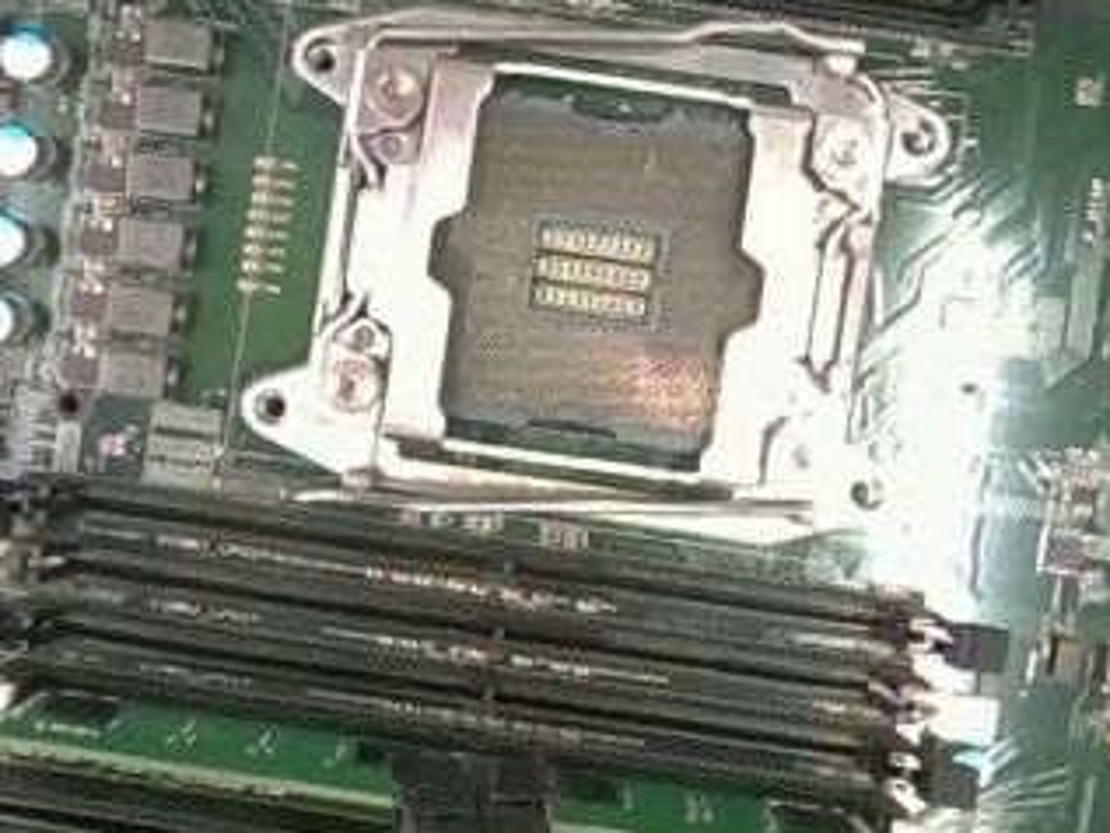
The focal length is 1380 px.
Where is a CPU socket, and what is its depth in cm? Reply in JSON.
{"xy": [604, 236], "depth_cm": 21.5}
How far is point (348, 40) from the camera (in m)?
0.22
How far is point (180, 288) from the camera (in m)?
0.22
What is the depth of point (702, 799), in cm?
20.7
